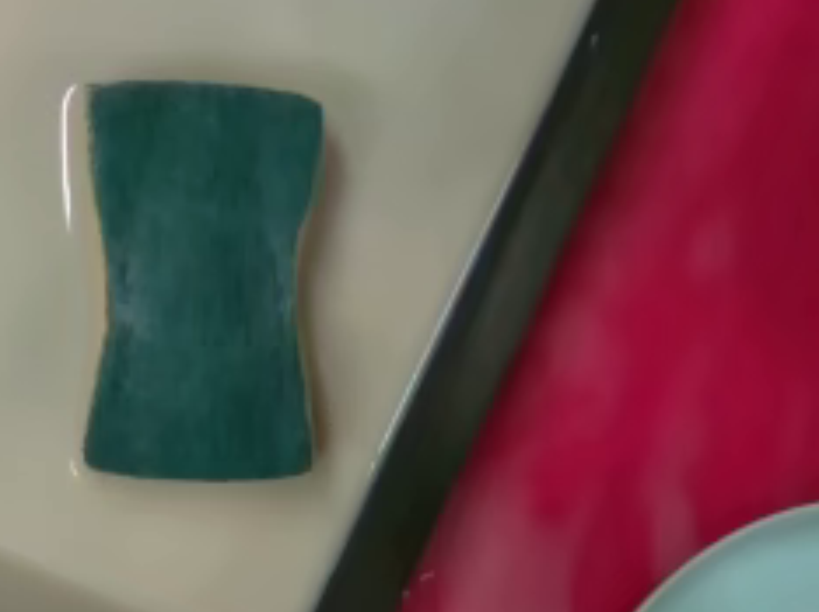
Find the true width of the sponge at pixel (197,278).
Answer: Just about 4.4 centimetres.
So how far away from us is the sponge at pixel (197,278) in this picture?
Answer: The sponge at pixel (197,278) sits about 25.6 centimetres away.
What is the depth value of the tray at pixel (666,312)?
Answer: The tray at pixel (666,312) sits about 30.8 centimetres away.
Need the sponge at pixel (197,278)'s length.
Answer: Somewhere around 8.7 centimetres.
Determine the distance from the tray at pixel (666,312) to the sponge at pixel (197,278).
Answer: They're about 13.0 centimetres apart.
